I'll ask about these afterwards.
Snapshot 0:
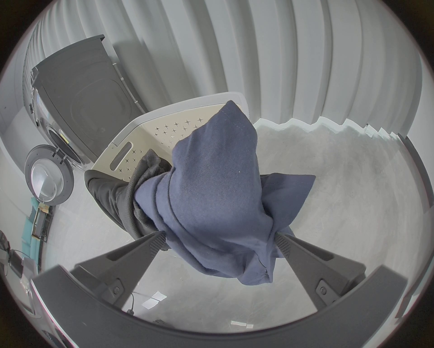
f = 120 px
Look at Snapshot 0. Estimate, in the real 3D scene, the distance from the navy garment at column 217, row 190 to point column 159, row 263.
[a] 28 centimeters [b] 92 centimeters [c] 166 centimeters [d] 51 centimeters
[d] 51 centimeters
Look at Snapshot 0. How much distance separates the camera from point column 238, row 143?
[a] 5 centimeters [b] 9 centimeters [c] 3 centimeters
[b] 9 centimeters
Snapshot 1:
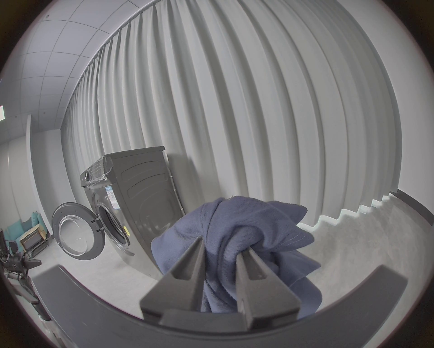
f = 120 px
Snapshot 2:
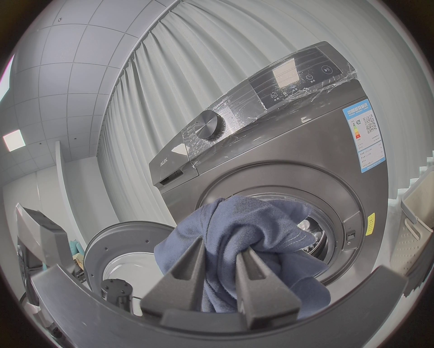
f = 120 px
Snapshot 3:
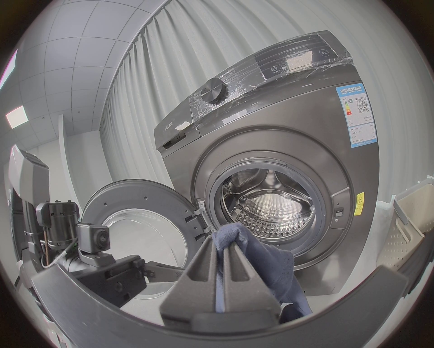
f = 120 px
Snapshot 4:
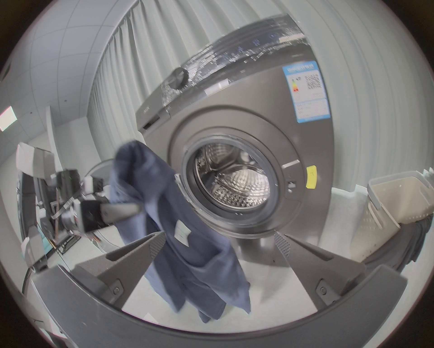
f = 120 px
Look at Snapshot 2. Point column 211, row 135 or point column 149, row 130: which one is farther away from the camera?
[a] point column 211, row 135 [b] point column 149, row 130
[b] point column 149, row 130
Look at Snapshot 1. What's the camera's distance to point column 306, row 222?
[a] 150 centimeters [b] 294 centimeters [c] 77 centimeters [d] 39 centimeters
[c] 77 centimeters
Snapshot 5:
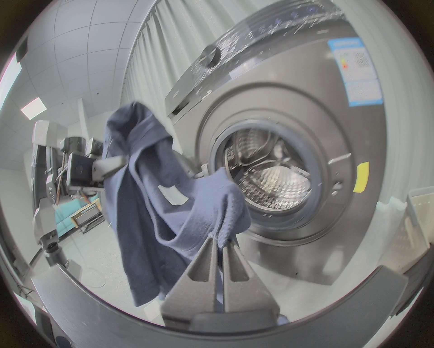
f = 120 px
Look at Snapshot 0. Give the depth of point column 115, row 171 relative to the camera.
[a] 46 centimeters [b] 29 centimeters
[b] 29 centimeters
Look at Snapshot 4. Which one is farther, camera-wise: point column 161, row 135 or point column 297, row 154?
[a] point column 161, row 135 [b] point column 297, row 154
[a] point column 161, row 135
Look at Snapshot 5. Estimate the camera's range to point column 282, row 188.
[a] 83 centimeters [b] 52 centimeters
[b] 52 centimeters
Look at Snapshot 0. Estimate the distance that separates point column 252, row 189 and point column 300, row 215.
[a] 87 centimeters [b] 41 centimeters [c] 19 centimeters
[b] 41 centimeters
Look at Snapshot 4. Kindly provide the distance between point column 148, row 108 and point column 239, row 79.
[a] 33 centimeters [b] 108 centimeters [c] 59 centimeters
[a] 33 centimeters
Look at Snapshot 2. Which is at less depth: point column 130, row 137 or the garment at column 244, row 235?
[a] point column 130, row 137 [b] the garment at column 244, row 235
[b] the garment at column 244, row 235
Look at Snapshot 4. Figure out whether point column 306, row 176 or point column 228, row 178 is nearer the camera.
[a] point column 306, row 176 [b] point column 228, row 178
[a] point column 306, row 176
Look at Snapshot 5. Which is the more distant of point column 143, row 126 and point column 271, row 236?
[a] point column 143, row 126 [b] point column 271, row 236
[b] point column 271, row 236
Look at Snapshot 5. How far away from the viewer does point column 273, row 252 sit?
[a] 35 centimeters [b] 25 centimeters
[a] 35 centimeters
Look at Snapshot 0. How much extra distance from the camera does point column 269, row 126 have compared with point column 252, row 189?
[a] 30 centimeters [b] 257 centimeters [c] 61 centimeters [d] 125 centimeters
[c] 61 centimeters
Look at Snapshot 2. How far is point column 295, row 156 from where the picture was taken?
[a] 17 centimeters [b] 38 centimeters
[a] 17 centimeters
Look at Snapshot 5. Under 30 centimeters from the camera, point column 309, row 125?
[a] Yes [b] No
[a] Yes
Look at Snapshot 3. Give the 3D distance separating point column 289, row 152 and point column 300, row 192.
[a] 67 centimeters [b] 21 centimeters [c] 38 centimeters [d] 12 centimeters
[c] 38 centimeters
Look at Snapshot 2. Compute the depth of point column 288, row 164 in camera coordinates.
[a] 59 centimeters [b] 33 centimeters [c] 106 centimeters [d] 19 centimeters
[d] 19 centimeters
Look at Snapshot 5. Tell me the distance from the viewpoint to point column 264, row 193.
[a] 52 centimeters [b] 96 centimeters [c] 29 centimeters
[a] 52 centimeters
